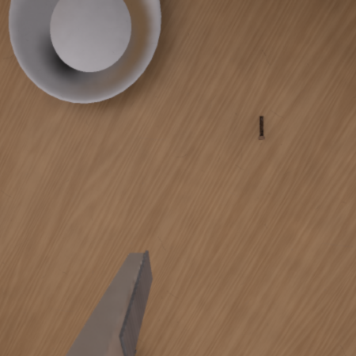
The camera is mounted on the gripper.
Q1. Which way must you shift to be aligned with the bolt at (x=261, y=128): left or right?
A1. I'm going with right.

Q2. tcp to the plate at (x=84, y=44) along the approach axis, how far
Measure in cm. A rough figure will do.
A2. 22 centimeters.

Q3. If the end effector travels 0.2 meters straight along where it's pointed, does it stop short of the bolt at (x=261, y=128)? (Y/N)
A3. N

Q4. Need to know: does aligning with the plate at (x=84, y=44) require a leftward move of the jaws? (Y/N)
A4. Y

